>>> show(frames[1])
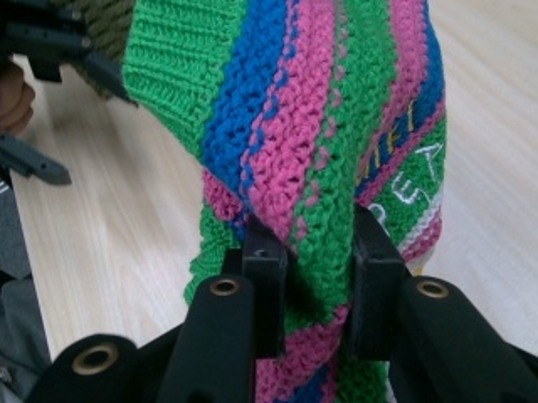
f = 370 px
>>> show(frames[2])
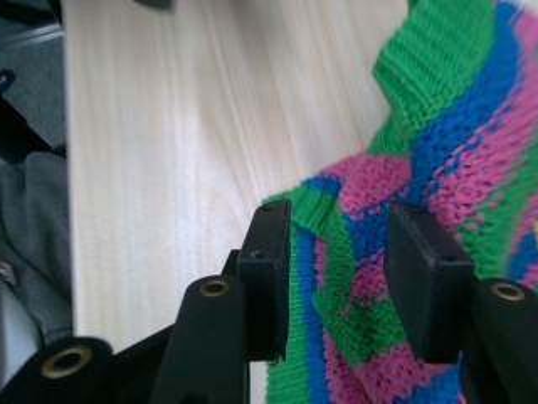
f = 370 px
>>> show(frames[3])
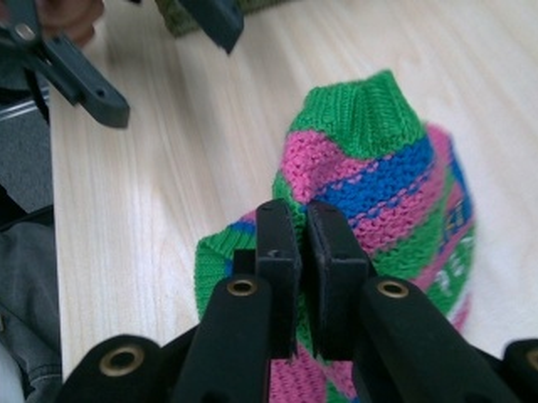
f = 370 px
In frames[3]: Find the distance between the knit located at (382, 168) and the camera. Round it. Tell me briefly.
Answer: It's 13 cm away.
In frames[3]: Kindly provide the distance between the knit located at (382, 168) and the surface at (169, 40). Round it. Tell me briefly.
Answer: Best guess: 23 cm.
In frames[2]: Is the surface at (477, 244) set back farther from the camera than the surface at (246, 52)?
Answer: nope
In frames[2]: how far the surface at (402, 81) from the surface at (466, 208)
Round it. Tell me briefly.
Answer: Around 3 cm.
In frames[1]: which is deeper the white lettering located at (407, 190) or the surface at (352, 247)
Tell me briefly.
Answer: I think the white lettering located at (407, 190).
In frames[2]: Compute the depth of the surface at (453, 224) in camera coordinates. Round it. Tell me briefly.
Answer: Approximately 7 cm.
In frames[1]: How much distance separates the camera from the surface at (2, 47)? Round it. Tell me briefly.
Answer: Looks like 23 cm.
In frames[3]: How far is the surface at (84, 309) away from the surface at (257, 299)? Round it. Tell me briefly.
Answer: Approximately 18 cm.
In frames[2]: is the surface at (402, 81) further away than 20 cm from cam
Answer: nope
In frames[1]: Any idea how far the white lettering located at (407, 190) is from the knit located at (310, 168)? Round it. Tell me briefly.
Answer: About 5 cm apart.
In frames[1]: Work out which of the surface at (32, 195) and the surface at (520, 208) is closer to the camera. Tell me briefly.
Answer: The surface at (520, 208).
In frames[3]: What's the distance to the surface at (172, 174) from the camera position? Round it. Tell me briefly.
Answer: The camera is 23 cm from the surface at (172, 174).
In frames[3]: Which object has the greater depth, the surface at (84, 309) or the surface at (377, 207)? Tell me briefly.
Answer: The surface at (84, 309) is the more distant one.
